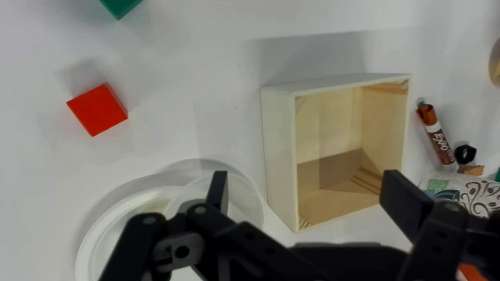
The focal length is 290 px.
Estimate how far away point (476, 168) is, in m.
0.431
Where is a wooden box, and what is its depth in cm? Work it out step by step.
Location: (336, 117)
Edge pixels: (264, 157), (402, 147)
Apparent size = sqrt((402 - 264)^2 + (157 - 147)^2) = 138 px
True size ≈ 14.4 cm
Depth = focal length * true size / apparent size = 290 * 14.4 / 138 = 30.3 cm
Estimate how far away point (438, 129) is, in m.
0.379
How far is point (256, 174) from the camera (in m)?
0.306
